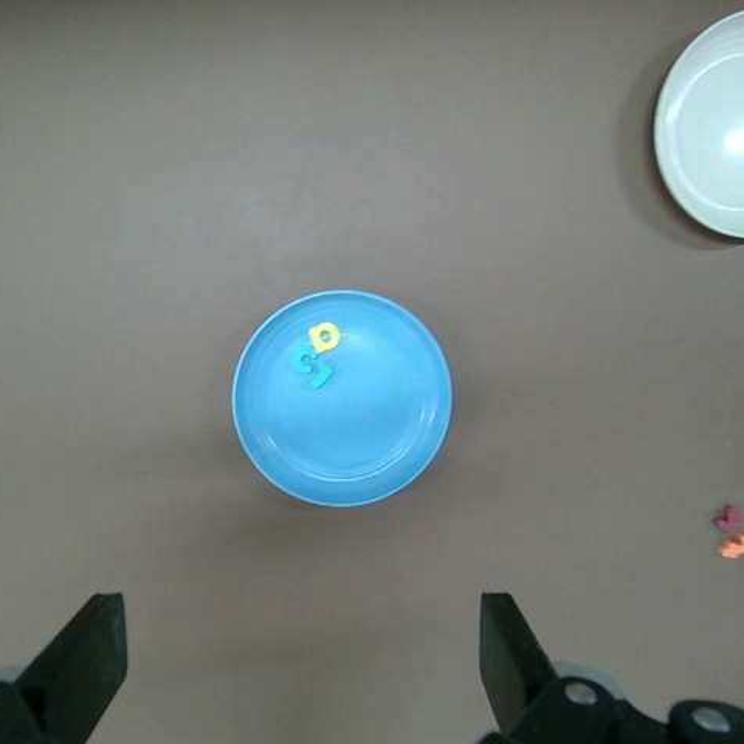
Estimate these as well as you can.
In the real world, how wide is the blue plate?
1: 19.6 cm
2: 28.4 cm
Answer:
1: 19.6 cm
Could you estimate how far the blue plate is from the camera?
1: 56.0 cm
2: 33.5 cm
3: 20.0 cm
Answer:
1: 56.0 cm
